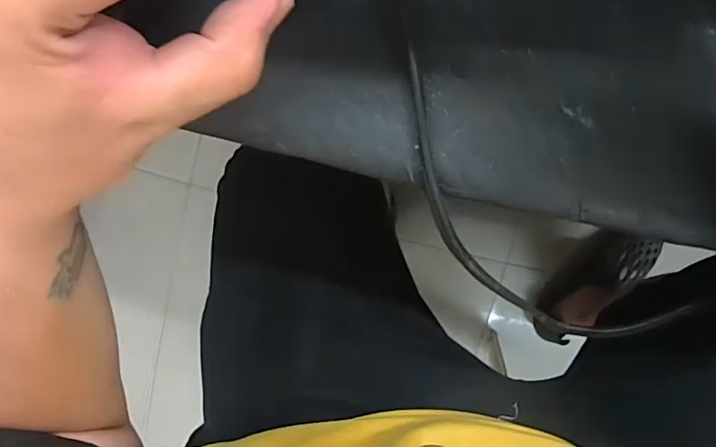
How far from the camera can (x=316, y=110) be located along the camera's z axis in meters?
0.220

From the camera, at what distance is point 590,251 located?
3.103 ft

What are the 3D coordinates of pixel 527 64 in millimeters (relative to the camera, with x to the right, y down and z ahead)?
(70, -62, 211)

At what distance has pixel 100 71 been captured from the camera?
0.136m

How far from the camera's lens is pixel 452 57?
0.695ft

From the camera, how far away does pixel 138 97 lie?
0.477 feet

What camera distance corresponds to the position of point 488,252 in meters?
1.031

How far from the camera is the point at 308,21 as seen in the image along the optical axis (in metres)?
0.213

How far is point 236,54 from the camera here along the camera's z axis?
0.495ft

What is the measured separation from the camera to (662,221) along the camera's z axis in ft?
0.739
